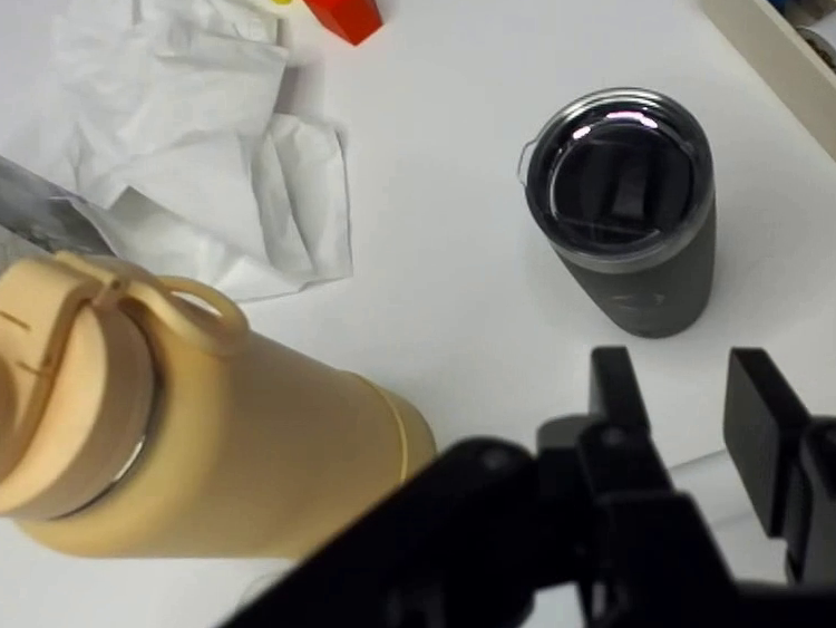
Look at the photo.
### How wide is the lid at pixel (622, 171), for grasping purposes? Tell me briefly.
Roughly 0.070 m.

